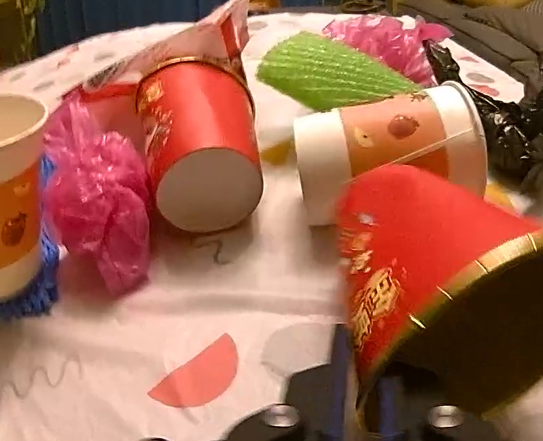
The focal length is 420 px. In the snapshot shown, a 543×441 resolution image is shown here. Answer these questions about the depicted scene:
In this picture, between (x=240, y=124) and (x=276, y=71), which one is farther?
(x=276, y=71)

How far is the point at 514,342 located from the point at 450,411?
0.180 feet

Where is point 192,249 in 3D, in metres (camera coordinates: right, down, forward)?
(-0.038, 0.013, 0.195)

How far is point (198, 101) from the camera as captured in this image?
200mm

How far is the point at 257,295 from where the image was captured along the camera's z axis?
0.559ft

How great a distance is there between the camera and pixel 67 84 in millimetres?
429

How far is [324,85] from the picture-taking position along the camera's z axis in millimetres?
234

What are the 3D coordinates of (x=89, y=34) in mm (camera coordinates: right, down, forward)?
(-1494, -1424, 2795)

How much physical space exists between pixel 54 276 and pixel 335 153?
0.486 feet

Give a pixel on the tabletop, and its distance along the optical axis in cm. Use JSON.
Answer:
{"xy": [97, 403], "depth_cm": 13.5}

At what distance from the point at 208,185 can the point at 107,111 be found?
103 millimetres

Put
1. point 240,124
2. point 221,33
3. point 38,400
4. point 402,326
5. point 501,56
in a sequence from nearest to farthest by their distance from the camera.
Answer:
point 402,326, point 38,400, point 240,124, point 221,33, point 501,56

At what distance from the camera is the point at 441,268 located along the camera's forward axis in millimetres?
85

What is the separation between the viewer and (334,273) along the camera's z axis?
0.577ft

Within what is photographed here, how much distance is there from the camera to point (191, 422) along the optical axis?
0.13 meters

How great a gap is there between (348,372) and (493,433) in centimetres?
3.9

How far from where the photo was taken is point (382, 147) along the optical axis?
0.17m

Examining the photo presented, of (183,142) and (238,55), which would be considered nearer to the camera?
(183,142)
